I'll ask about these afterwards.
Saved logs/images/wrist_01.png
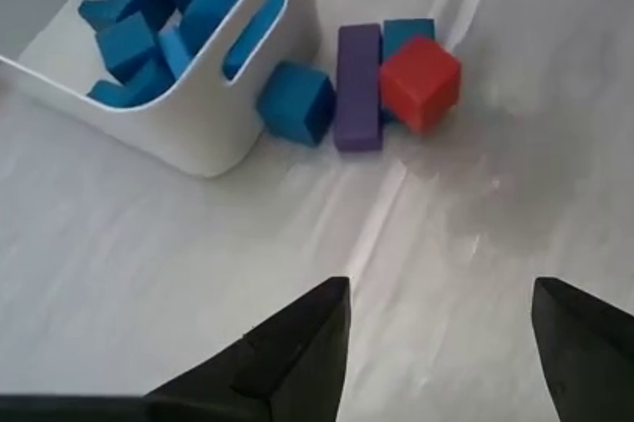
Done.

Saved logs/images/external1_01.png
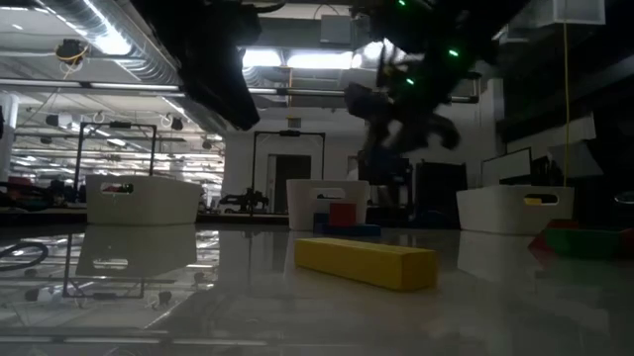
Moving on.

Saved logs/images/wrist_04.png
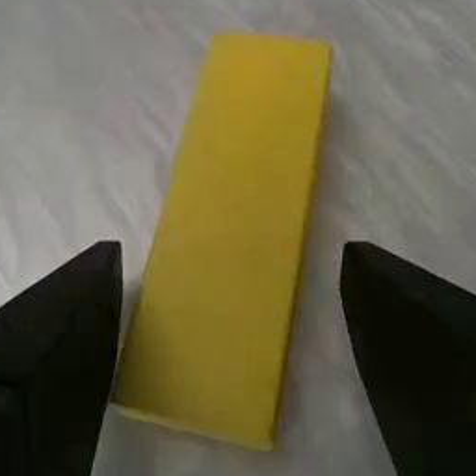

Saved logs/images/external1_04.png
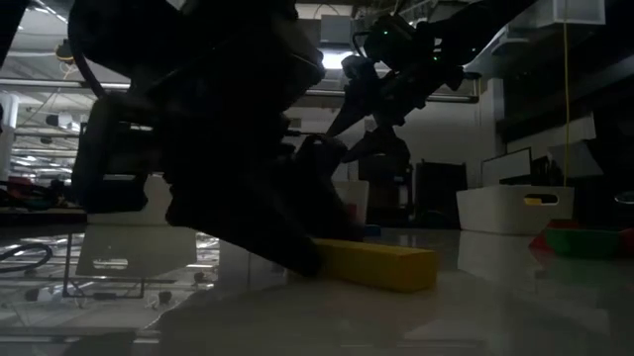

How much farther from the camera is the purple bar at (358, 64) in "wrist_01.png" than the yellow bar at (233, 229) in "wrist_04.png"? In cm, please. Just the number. 18
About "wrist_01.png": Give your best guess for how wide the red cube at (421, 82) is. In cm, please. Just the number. 4
